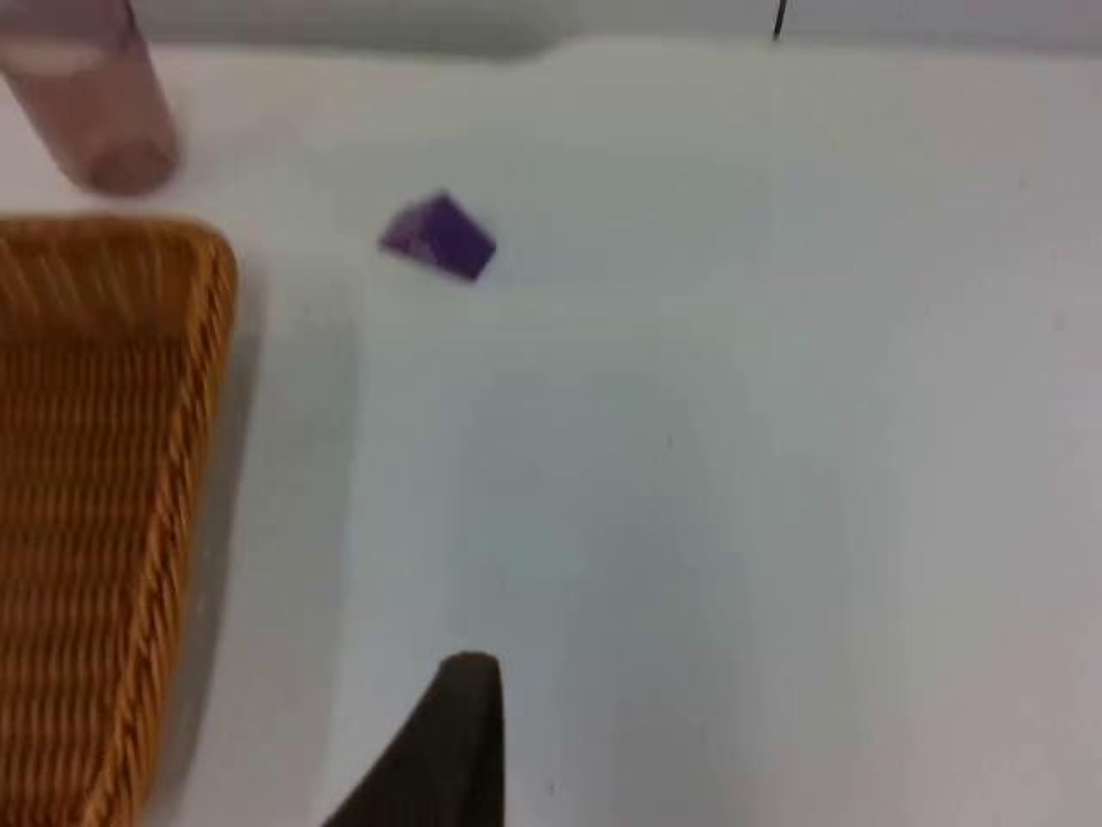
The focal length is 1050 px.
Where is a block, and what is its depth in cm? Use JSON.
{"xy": [439, 236], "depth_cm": 53.4}
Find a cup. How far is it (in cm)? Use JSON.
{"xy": [95, 95], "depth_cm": 50.8}
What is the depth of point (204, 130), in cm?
60.0
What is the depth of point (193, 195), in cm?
57.4
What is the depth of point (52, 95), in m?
0.501
